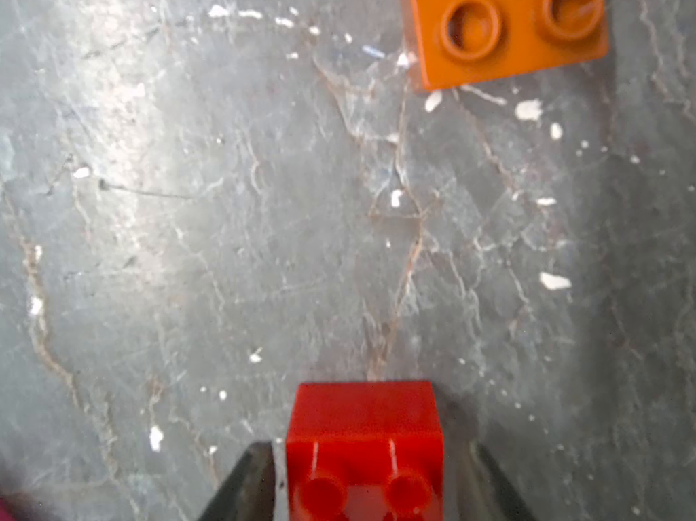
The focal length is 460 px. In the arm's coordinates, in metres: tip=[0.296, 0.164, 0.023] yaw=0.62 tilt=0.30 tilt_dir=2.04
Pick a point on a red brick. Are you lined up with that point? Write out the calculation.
Red brick: pixel (365, 471)
Where the gripper would land: (375, 464)
Gap right in the picture ~ -0.002 m
Gap up in the picture ~ 0.003 m
Picture right, in the arm's axes = (cos(yaw), sin(yaw)) = (cos(0.62), sin(0.62)) = (0.814, 0.581)
Picture up, in the arm's axes = (-sin(yaw), cos(yaw)) = (-0.581, 0.814)
Move = gap right * picture right + gap up * picture up = -0.002 * (0.814, 0.581) + 0.003 * (-0.581, 0.814) = (-0.003, 0.001) m
Goal = tip + move = (0.296, 0.164) + (-0.003, 0.001) = (0.293, 0.165) m
Length of the move = sqrt((-0.003)**2 + 0.001**2) = 0.003 m
Lined up (within 0.02 m)? 0.003 < 0.02, so yes
